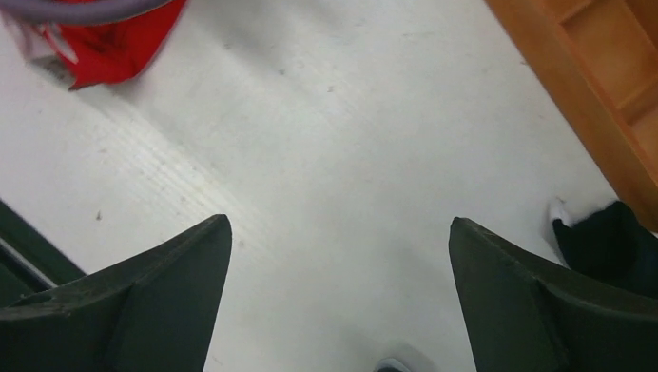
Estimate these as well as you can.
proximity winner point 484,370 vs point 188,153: Point 484,370
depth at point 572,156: 30.7 cm
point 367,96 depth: 30.3 cm
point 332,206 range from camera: 30.8 cm
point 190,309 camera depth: 11.2 cm
